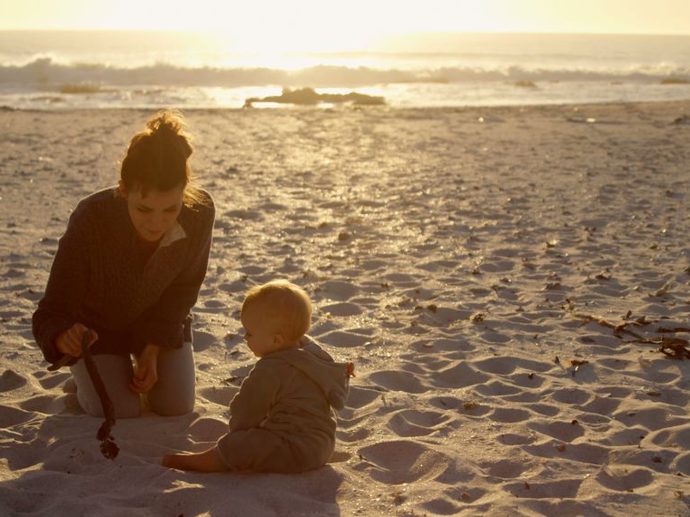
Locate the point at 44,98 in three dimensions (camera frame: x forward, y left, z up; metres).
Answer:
(26.47, 9.30, 4.98)

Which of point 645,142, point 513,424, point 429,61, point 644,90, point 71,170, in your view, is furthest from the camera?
point 429,61

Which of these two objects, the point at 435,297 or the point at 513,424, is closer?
the point at 513,424

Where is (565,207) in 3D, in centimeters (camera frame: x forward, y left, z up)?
(830, -221, 52)

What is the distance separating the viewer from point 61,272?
348 centimetres

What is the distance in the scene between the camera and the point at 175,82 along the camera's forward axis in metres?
36.1

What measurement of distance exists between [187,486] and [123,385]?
88cm

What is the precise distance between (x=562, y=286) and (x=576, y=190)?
361 centimetres

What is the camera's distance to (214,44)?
7869cm

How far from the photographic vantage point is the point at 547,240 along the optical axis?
7033 millimetres

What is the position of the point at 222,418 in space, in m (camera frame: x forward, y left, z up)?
(3.84, 0.55, -0.73)

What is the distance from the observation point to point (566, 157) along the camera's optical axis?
11604 mm

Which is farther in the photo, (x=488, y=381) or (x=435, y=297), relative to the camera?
(x=435, y=297)

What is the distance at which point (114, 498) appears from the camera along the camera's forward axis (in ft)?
10.0

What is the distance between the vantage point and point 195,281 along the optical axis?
387cm

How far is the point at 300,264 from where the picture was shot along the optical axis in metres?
6.43

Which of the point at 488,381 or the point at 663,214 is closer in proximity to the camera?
the point at 488,381

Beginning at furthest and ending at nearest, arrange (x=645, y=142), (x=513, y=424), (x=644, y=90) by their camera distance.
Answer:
1. (x=644, y=90)
2. (x=645, y=142)
3. (x=513, y=424)

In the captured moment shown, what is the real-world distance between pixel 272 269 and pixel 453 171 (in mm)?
4902

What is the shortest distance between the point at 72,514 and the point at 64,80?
118 feet

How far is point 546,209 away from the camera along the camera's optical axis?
8248 mm

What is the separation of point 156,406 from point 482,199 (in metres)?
5.59

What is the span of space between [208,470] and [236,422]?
208mm
